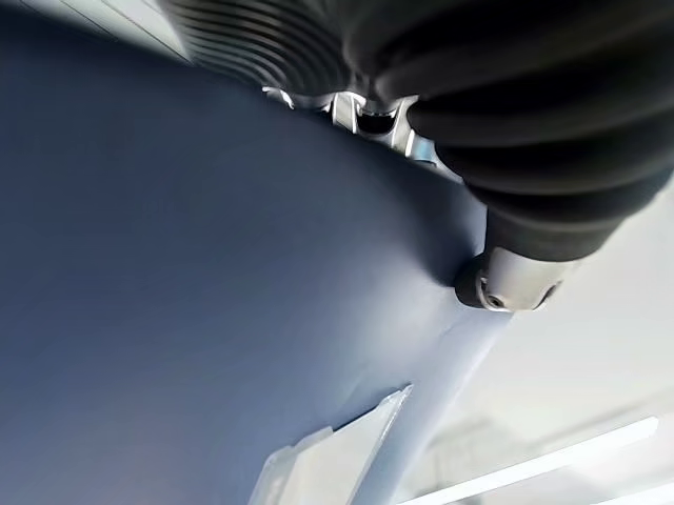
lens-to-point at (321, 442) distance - 14.6 centimeters
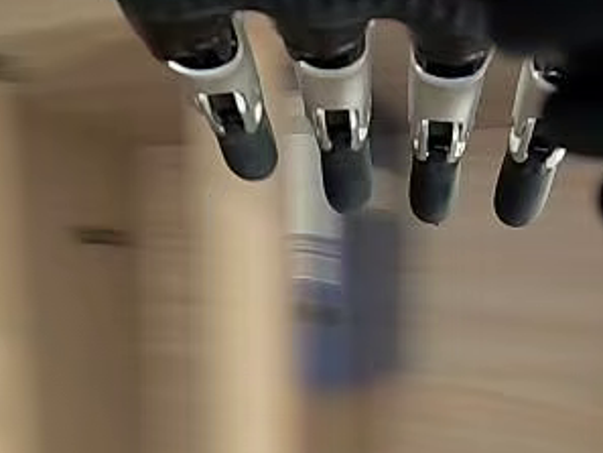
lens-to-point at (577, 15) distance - 6.1 centimeters
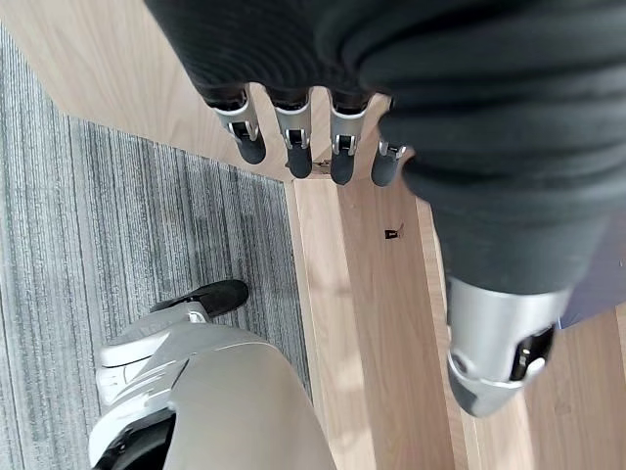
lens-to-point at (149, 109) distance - 46.6 centimeters
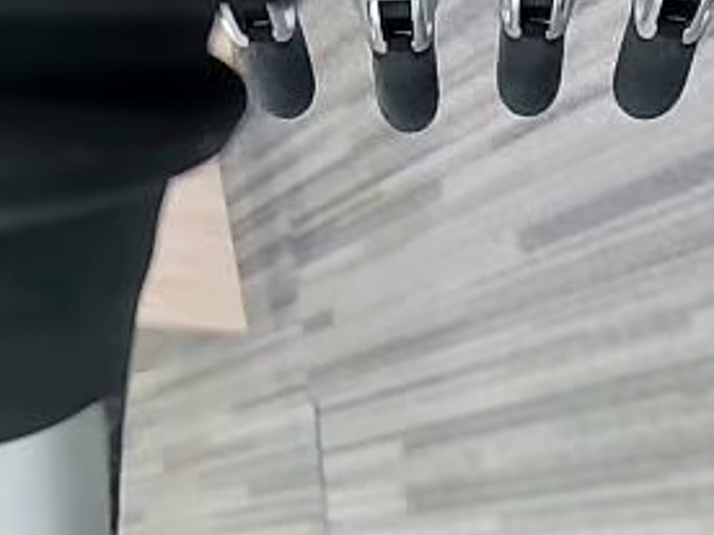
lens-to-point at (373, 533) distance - 94.5 centimeters
